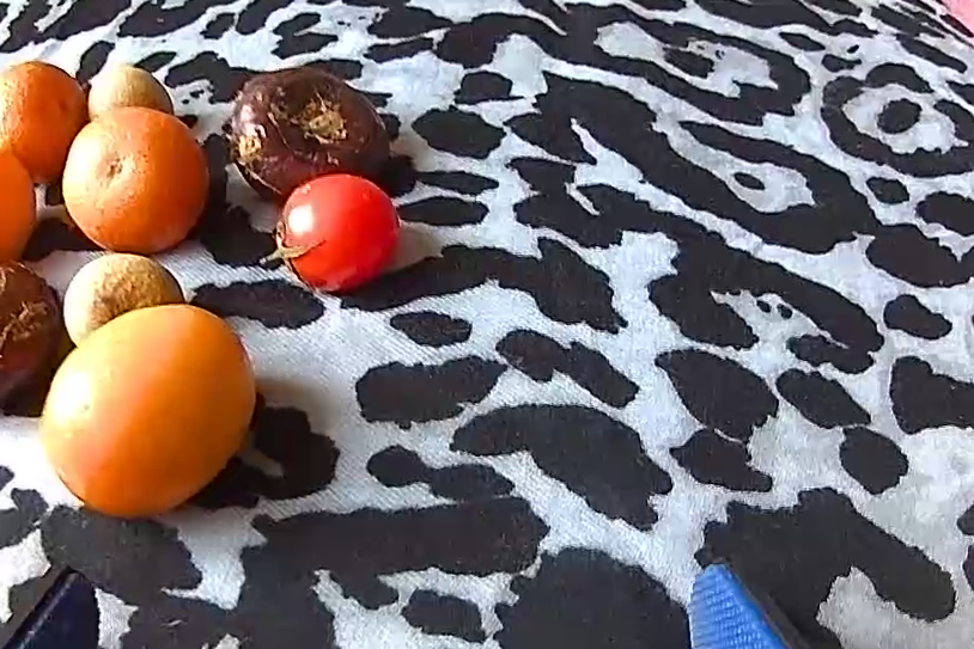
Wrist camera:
Q1. depth from camera for the orange at (148, 403)
No need to be exact. Spell it out.
A1. thirteen centimetres

Q2. depth from camera for the cherry tomato at (335, 225)
No need to be exact. Spell it out.
A2. sixteen centimetres

Q3. Does the cherry tomato at (335, 225) have a width larger than 4 centimetres? Answer yes or no.
A3. no

